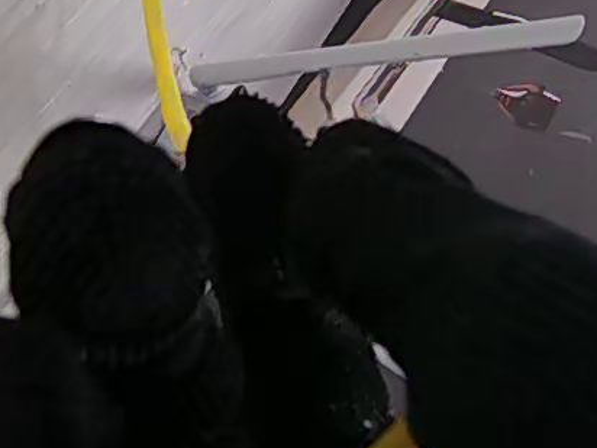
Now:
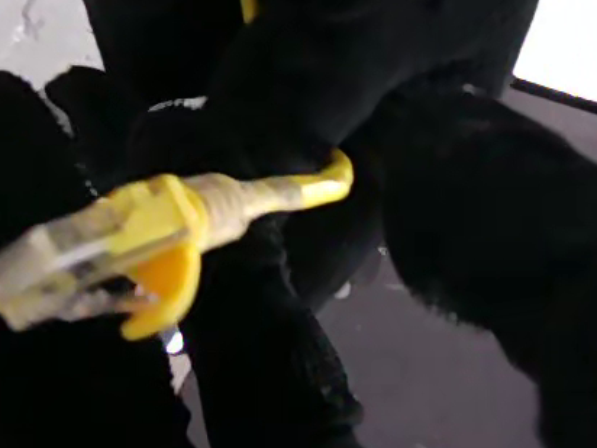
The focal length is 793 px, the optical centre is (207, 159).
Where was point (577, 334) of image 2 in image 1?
on the gripper
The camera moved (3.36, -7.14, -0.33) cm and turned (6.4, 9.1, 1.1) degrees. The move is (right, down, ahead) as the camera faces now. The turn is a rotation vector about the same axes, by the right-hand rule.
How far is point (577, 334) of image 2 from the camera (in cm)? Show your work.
In image 1: it moves with the camera, so can't triangulate
Depth ≈ 6.4 cm
